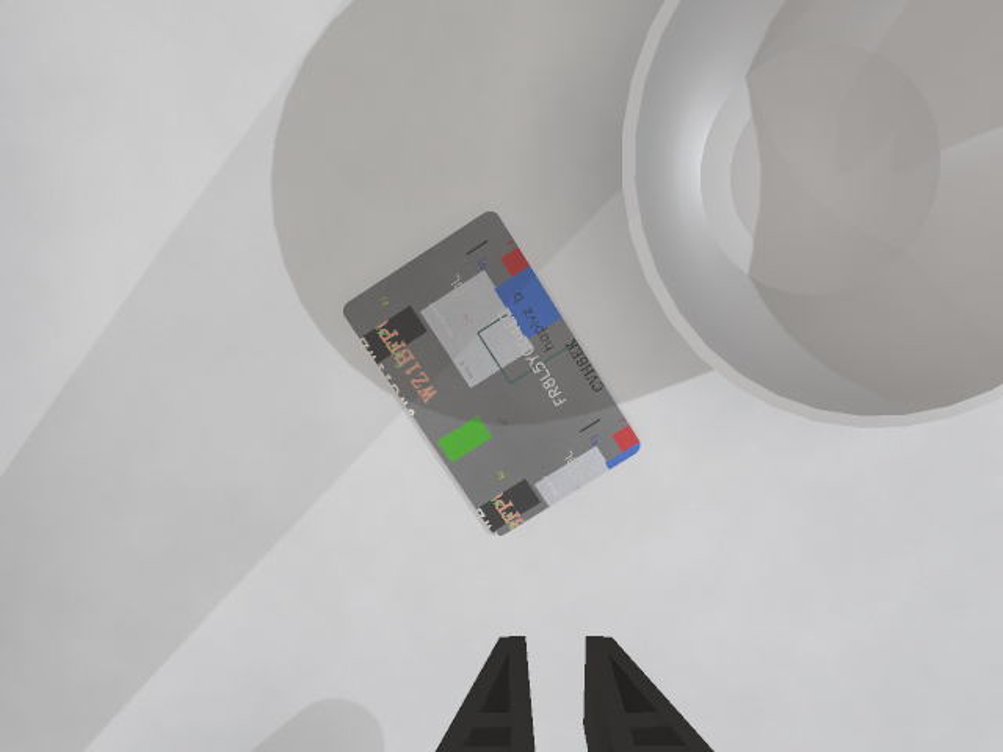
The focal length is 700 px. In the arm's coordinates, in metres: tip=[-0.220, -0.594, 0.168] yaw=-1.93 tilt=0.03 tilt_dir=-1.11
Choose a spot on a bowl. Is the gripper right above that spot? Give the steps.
Bowl: at (826, 199)
Spot straight below the gripper: (520, 482)
Gap right in the image: about 0.087 m
Gap up in the image: about 0.085 m
Image right, in the arm's axes = (cos(yaw), sin(yaw)) = (cos(-1.93), sin(-1.93)) = (-0.352, -0.936)
Image up, in the arm's axes = (-sin(yaw), cos(yaw)) = (0.936, -0.352)
Move = gap right * image right + gap up * image up = 0.087 * (-0.352, -0.936) + 0.085 * (0.936, -0.352) = (0.049, -0.111) m
Target = tip + move = (-0.220, -0.594) + (0.049, -0.111) = (-0.171, -0.705) m
Length of the move = sqrt(0.049^2 + (-0.111)^2) = 0.121 m
Lined up (within 0.02 m)? 0.121 >= 0.02, so no
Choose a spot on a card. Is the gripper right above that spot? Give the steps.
Card: at (492, 373)
Spot straight below the gripper: (520, 482)
Gap right in the image: about -0.009 m
Gap up in the image: about 0.034 m
Image right, in the arm's axes = (cos(yaw), sin(yaw)) = (cos(-1.93), sin(-1.93)) = (-0.352, -0.936)
Image up, in the arm's axes = (-sin(yaw), cos(yaw)) = (0.936, -0.352)
Move = gap right * image right + gap up * image up = -0.009 * (-0.352, -0.936) + 0.034 * (0.936, -0.352) = (0.035, -0.004) m
Target = tip + move = (-0.220, -0.594) + (0.035, -0.004) = (-0.185, -0.598) m
Length of the move = sqrt(0.035^2 + (-0.004)^2) = 0.035 m
Lined up (within 0.02 m)? 0.035 >= 0.02, so no
